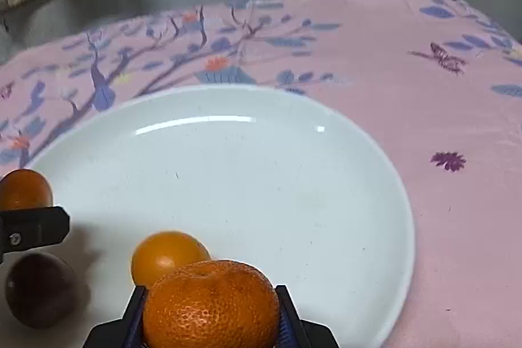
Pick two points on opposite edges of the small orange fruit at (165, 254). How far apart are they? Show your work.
Real size ≈ 3.5 cm
Opposite edges: (130, 272), (195, 239)
Apparent size = √((195 - 130)² + (272 - 239)²) = 73 px
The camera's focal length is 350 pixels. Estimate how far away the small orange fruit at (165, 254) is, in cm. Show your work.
Depth = focal length × real size / apparent size = 350 × 3.5 / 73 = 16.8 cm
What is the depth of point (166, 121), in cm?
27.8
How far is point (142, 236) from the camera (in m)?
0.214
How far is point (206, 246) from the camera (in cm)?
20.1
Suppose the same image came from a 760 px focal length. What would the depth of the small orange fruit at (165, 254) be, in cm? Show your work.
Depth = focal length × real size / apparent size = 760 × 3.5 / 73 = 36.4 cm
